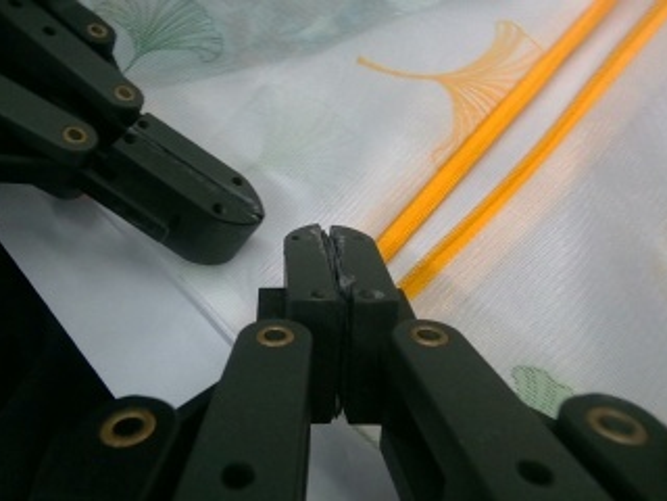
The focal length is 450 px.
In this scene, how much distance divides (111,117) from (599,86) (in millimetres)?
135

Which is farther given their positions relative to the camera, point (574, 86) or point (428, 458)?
point (574, 86)

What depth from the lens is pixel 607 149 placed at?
12.6 cm

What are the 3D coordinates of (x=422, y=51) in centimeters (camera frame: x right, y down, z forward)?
(2.9, -6.6, 15.3)

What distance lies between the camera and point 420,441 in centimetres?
6.8

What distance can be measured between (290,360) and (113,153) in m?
0.073

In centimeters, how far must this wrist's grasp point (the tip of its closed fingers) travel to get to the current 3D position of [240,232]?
2.7

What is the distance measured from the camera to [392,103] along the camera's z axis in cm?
14.4

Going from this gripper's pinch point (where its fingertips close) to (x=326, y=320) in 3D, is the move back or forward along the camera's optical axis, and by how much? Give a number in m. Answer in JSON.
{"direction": "back", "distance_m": 0.035}

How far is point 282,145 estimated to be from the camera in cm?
14.4

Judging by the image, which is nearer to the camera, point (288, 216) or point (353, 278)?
point (353, 278)

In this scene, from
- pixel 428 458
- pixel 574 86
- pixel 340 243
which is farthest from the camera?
pixel 574 86

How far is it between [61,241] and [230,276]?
0.062 meters

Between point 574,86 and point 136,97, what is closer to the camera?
point 136,97

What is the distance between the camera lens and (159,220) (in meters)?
0.112

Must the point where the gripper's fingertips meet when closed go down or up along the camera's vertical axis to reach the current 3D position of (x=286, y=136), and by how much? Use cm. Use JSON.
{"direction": "up", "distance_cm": 4.3}

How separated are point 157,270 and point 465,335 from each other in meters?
0.086

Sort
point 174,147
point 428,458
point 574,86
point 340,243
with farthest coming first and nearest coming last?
point 574,86 → point 174,147 → point 340,243 → point 428,458

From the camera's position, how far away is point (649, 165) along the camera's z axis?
12.2cm

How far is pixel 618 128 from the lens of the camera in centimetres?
12.8

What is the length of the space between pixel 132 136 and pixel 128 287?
0.144ft

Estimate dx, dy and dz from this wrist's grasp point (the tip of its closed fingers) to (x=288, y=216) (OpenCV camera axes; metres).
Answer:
(-0.013, -0.016, 0.018)

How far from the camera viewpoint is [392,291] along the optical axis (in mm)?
79

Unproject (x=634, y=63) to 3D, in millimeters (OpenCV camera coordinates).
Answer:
(87, -54, 138)

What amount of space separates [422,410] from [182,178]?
3.17 inches

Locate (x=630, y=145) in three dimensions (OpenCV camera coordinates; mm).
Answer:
(78, -28, 125)

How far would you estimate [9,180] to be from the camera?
0.100 m
